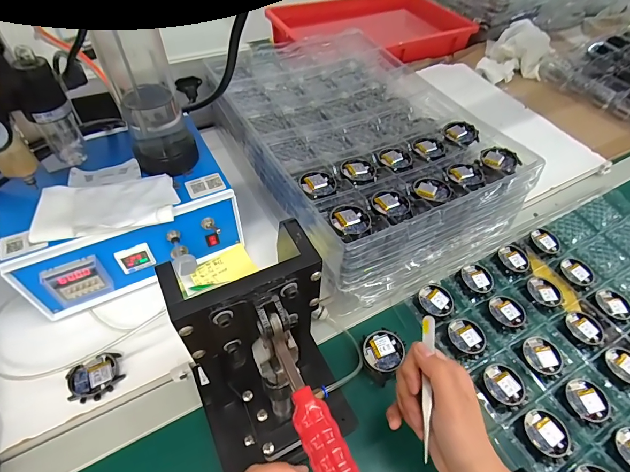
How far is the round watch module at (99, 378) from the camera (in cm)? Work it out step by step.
Endpoints: (68, 400), (123, 374)
True size ≈ 6.3 cm
Apparent size = √((123 - 68)² + (400 - 374)²) = 61 px
Focal length ≈ 370 px
Depth = focal length × true size / apparent size = 370 × 6.3 / 61 = 38.2 cm
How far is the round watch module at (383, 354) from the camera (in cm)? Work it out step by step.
Endpoints: (381, 329), (381, 386)
True size ≈ 6.2 cm
Apparent size = 386 - 329 = 57 px
Depth = focal length × true size / apparent size = 370 × 6.2 / 57 = 40.2 cm
